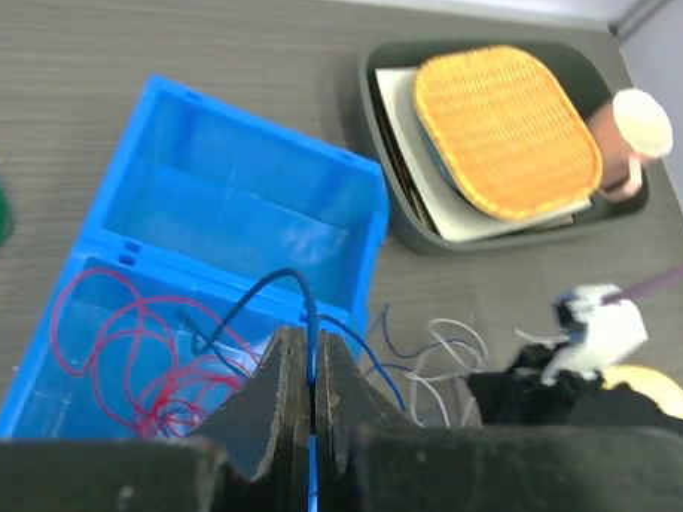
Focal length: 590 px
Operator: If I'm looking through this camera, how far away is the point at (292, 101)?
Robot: Around 0.639 meters
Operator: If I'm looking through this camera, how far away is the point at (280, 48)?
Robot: Around 0.661 meters
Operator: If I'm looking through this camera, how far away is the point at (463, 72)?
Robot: Around 0.646 meters
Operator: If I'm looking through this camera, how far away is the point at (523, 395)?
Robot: Around 0.434 meters
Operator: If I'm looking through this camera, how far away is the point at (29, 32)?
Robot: Around 0.559 meters
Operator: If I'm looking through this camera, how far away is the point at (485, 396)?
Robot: Around 0.511 meters
